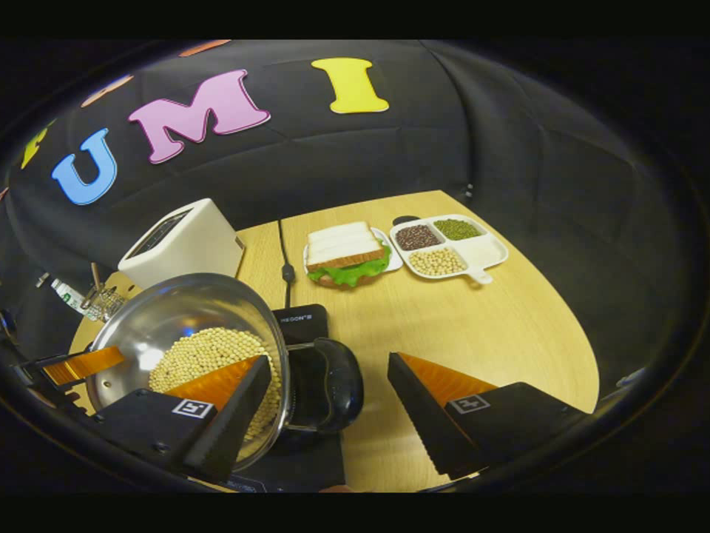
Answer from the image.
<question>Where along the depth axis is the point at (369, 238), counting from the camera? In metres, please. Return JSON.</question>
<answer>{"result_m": 0.267}</answer>
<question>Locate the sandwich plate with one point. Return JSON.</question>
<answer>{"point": [347, 255]}</answer>
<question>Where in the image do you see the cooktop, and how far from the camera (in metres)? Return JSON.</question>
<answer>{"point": [303, 324], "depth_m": 0.198}</answer>
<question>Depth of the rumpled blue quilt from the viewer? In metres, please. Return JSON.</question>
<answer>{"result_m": null}</answer>
